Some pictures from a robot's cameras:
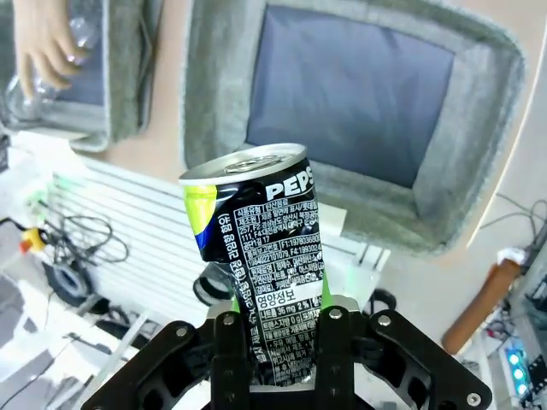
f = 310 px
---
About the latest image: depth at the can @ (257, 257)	104 mm
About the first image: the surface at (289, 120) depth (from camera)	333 mm
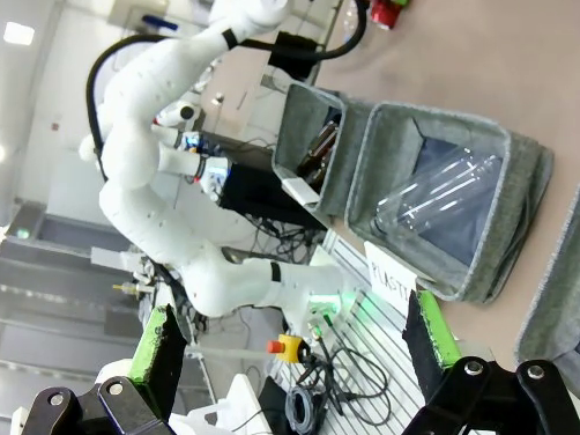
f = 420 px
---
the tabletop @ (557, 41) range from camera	461 mm
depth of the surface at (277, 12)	713 mm
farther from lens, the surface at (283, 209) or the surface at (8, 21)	the surface at (8, 21)
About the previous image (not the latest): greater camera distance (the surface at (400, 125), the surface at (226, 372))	the surface at (400, 125)
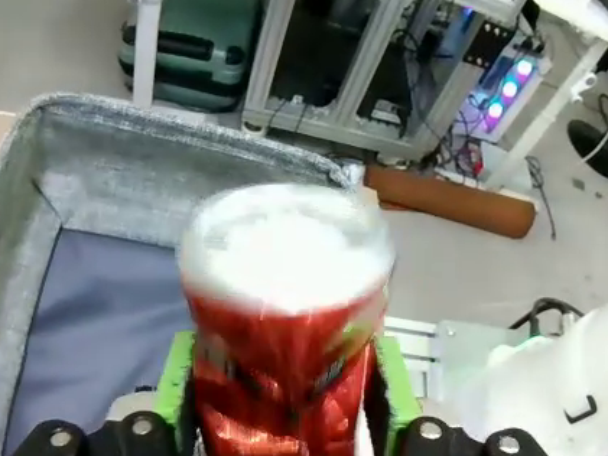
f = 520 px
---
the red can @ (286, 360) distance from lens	102 mm
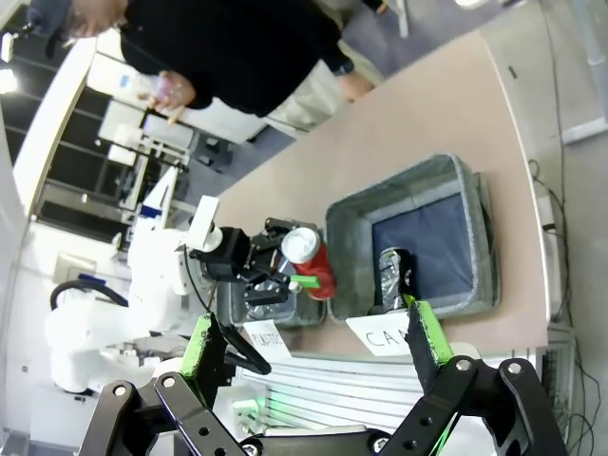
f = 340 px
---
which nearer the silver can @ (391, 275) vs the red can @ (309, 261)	the red can
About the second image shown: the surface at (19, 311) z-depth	3029 mm
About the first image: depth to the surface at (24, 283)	802 mm
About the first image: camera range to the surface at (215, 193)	99 mm
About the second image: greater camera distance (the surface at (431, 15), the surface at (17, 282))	the surface at (17, 282)
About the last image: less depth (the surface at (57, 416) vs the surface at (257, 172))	the surface at (257, 172)
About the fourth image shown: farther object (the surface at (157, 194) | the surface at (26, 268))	the surface at (26, 268)
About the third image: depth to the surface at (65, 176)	337 mm
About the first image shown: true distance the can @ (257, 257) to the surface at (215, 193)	26 mm
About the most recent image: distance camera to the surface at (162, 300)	554 mm
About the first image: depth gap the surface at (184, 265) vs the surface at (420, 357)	596 mm
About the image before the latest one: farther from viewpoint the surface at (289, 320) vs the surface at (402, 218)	the surface at (402, 218)
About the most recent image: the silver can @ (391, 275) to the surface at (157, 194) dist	2225 mm
